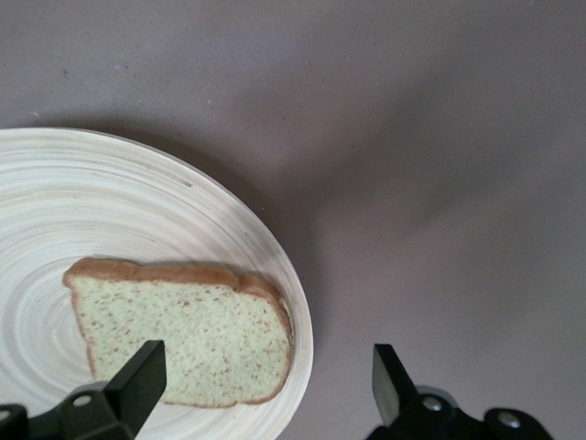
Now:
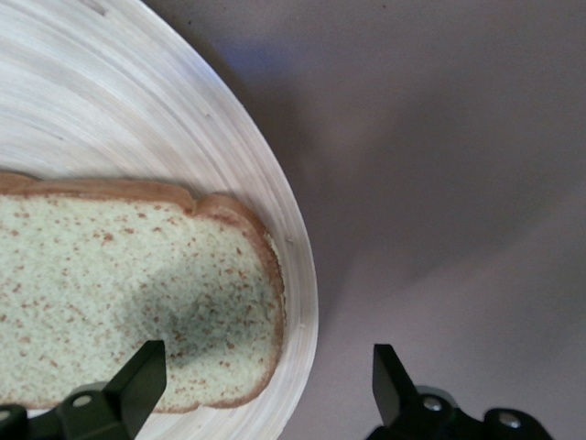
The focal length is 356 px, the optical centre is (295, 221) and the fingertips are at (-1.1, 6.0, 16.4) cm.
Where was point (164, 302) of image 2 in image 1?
[218, 340]
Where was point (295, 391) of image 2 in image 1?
[299, 393]
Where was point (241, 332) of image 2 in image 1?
[265, 357]
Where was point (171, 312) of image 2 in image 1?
[222, 346]
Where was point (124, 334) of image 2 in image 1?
[192, 359]
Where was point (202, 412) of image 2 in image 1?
[238, 408]
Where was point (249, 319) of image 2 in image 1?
[270, 349]
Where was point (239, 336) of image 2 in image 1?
[264, 360]
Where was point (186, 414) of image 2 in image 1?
[227, 409]
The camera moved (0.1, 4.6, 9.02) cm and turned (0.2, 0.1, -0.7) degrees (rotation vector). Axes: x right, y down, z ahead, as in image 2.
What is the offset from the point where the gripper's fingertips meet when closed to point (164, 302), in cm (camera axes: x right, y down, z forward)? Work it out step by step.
Match in image 1: (218, 340)
Lens distortion: small
With the camera's turn undone = (218, 340) rotated by (-0.2, -0.1, 0.7) degrees = (216, 340)
Disparity in x = 216 - 164 = 52 px
Pixels from centre = 216 - 295 = -79 px
Depth = (focal length * move right - pixels from centre * move ahead) / disparity = (356 * 0.1 - (-79) * 9.02) / 52 = (35.6 - (-712.58)) / 52 = 748.18 / 52 = 14.4 cm
Right of the camera = (x - centre x) * depth / focal length = (164 - 295) * 14.4 / 356 = -5.3 cm
Down from the camera = (y - centre y) * depth / focal length = (302 - 221) * 14.4 / 356 = 3.3 cm
Offset = (right, down, depth) - fingertips = (-5.3, 3.3, 14.4) - (-1.1, 6.0, 16.4) = (-4.2, -2.7, -2.0) cm
If I closed now, would that point be between the fingertips? no
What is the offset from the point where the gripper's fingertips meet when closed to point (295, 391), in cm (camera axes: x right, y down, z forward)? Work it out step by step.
Match in image 1: (299, 393)
Lens distortion: small
With the camera's turn undone = (299, 393) rotated by (-0.2, -0.1, 0.7) degrees = (296, 395)
Disparity in y = 395 - 391 = 4 px, too small to triangulate
Estimated depth ≈ 17.2 cm
Right of the camera = (x - centre x) * depth / focal length = (295 - 295) * 17.2 / 356 = 0.0 cm
Down from the camera = (y - centre y) * depth / focal length = (391 - 221) * 17.2 / 356 = 8.2 cm
Offset = (right, down, depth) - fingertips = (0.0, 8.2, 17.2) - (-1.1, 6.0, 16.4) = (1.1, 2.2, 0.8) cm
If I closed now, would that point be between the fingertips? no
